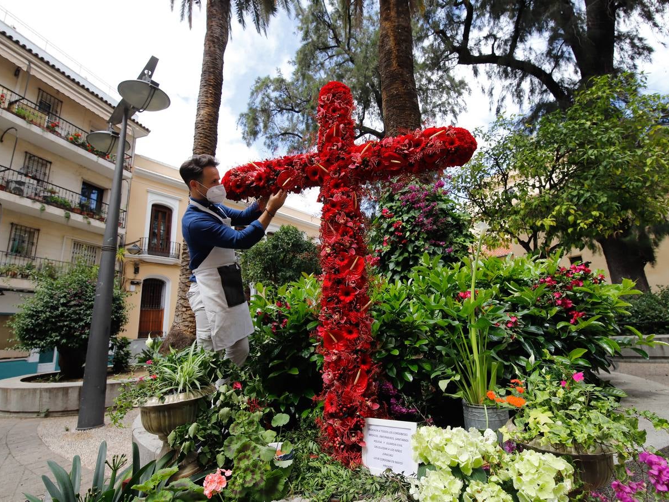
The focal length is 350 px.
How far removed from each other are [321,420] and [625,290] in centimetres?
249

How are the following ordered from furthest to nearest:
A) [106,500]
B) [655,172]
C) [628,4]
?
[628,4], [655,172], [106,500]

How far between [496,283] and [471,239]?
58.6 inches

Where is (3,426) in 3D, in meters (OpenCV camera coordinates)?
(-4.39, 2.33, 4.75)

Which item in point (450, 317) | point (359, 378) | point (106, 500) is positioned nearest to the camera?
point (106, 500)

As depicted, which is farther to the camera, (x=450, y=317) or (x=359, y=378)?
(x=450, y=317)

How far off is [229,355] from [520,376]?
1751 mm

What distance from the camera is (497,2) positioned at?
1012 cm

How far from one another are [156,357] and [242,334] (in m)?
0.66

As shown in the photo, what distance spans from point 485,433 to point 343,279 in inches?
41.0

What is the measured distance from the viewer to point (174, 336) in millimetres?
6846

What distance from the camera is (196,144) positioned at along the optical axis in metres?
7.60

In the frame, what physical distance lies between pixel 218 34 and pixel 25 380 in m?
7.99

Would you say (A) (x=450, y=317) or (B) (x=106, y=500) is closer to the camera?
(B) (x=106, y=500)

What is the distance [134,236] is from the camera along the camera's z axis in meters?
16.5

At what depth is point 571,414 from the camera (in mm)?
1546

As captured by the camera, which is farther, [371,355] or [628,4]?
[628,4]

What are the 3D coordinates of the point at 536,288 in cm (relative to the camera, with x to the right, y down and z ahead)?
(149, 28, 261)

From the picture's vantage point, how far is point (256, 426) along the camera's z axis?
1768 mm

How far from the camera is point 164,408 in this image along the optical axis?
1844 mm

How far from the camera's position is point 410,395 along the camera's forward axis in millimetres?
2470

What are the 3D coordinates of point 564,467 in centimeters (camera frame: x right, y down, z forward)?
(80, 75, 122)

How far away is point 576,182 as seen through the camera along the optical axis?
699cm
